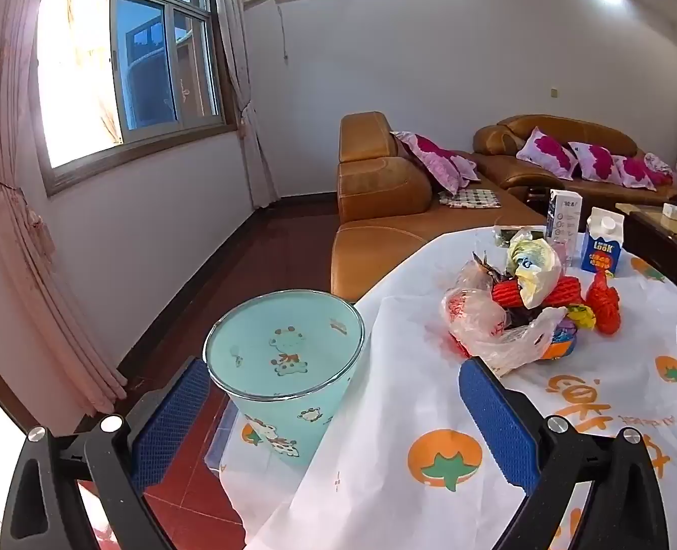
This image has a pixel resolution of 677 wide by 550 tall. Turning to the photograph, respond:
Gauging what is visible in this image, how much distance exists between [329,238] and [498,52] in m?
2.366

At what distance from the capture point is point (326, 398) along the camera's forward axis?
340mm

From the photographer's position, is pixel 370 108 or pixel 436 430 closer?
pixel 436 430

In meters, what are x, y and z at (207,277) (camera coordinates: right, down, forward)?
(-0.824, 0.013, 1.848)

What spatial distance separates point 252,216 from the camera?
2.571 m

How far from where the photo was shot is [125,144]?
1.144 meters

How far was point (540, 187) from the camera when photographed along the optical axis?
5.650 feet

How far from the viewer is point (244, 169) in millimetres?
2465

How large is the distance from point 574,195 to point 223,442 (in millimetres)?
759

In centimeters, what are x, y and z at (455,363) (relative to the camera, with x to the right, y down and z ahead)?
(12.3, 9.3, 30.1)

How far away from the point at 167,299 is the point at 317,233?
4.247ft

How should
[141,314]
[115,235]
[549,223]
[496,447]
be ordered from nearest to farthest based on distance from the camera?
1. [496,447]
2. [549,223]
3. [115,235]
4. [141,314]

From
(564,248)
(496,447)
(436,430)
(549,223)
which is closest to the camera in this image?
(496,447)

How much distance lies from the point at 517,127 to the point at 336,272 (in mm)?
2250

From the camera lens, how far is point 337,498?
22.7 centimetres

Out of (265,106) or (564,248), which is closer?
(564,248)

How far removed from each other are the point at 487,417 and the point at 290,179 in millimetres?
2888

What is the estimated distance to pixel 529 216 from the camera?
1.211 m

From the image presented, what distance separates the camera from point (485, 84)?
7.250ft

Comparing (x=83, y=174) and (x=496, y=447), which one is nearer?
(x=496, y=447)

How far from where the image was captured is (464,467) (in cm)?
20.4

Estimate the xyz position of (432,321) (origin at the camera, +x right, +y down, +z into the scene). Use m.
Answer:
(0.116, 0.057, 0.369)

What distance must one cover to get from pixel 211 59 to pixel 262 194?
4.221 feet
